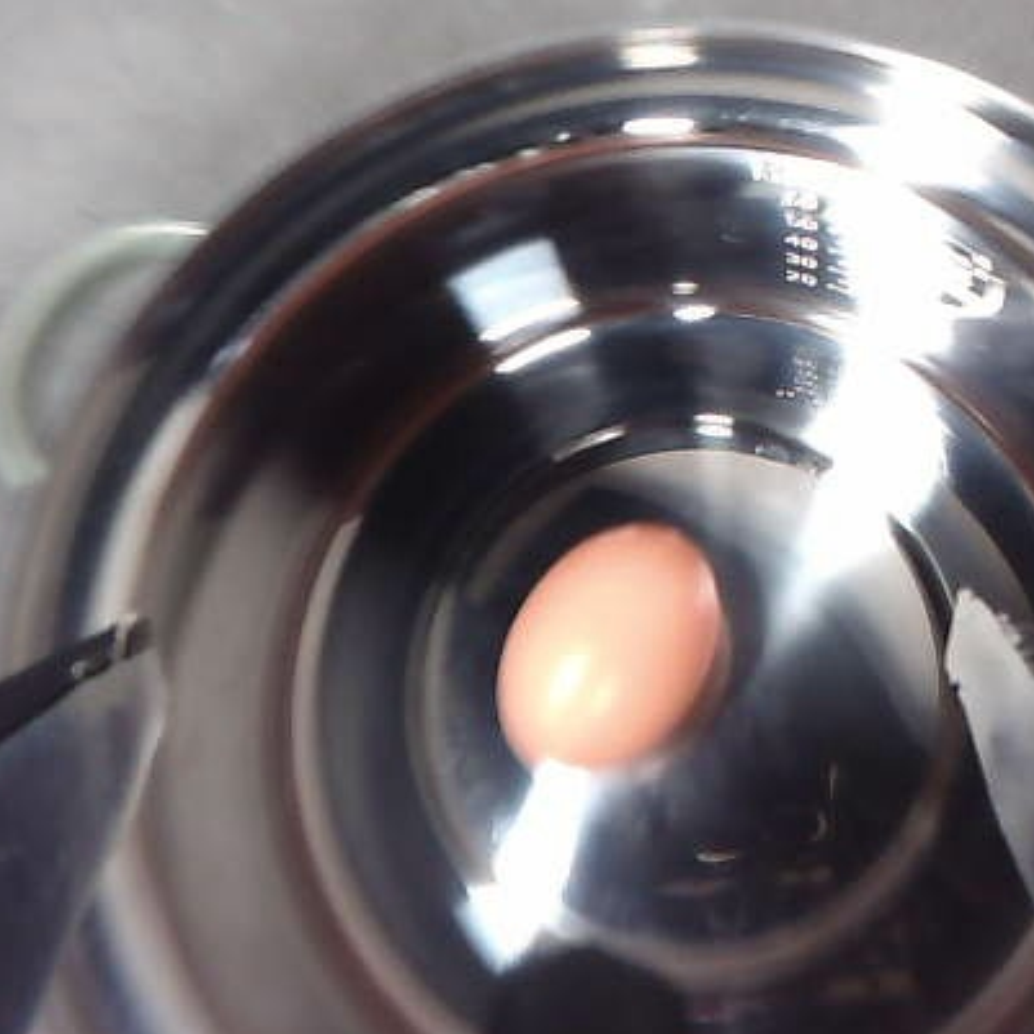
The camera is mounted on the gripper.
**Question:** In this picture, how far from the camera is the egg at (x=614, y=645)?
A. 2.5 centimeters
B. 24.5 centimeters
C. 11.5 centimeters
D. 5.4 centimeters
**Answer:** B. 24.5 centimeters

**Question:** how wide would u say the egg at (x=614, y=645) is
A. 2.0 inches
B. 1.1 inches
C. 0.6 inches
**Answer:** A. 2.0 inches

